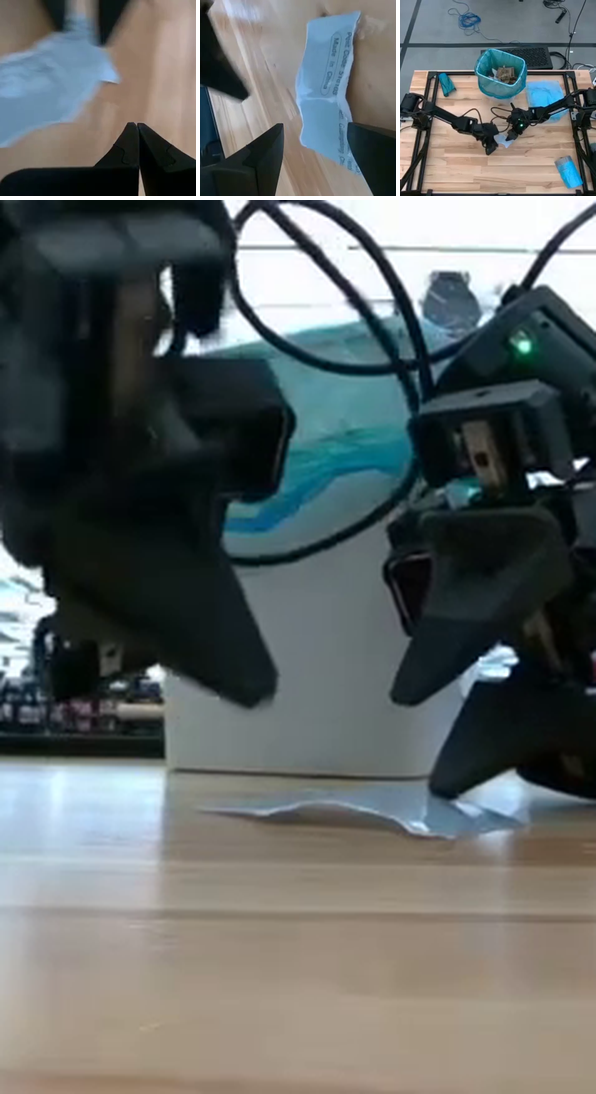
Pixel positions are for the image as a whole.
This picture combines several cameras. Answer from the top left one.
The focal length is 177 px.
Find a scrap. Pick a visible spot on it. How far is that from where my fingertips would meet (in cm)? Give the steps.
Where the fingertips would meet: pixel (138, 130), depth ≈ 11.0 cm
Scrap: pixel (28, 89), depth ≈ 11.9 cm
Forward = object depth - fingertip depth = 11.9 - 11.0 = 0.9 cm
Right of the fingertips ≈ -7.3 cm
Down from the fingertips ≈ -2.6 cm
Straight-line distance = sqrt(forward^2 + right^2 + down^2) = sqrt(0.9^2 + (-7.3)^2 + (-2.6)^2) = 7.8 cm
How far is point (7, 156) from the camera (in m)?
0.106
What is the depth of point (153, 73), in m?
0.184
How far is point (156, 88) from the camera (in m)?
0.183
